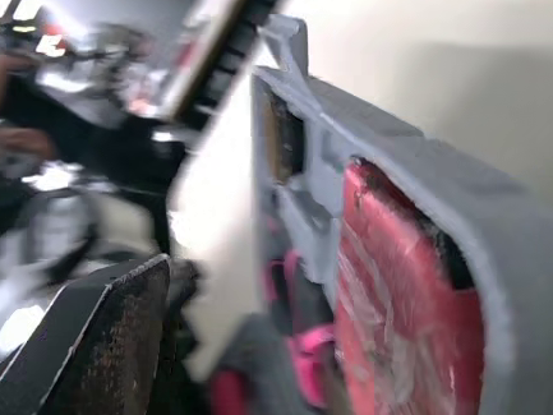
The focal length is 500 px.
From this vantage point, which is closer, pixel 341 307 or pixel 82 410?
pixel 82 410

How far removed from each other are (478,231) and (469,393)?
0.021 m

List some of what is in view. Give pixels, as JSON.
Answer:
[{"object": "pink tape measure", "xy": [406, 353]}]

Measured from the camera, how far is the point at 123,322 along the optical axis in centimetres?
7.4

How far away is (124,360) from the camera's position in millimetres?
74

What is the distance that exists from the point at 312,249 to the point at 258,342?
11.3cm

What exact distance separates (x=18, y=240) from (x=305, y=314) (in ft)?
0.539

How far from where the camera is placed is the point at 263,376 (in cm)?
24.0

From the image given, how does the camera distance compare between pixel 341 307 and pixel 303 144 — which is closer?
pixel 341 307

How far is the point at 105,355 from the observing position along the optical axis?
6.8 centimetres

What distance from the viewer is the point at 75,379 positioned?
6.1cm

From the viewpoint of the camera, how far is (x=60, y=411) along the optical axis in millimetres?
58

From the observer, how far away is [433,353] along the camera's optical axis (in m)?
0.066

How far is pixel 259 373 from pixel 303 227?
0.366 feet

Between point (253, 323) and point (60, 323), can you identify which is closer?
point (60, 323)

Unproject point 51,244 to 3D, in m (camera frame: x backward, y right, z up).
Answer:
(-0.250, -0.111, -0.019)

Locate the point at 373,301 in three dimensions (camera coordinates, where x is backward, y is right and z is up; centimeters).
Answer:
(-9.4, 1.9, -1.8)

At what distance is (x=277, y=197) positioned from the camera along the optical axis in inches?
7.40
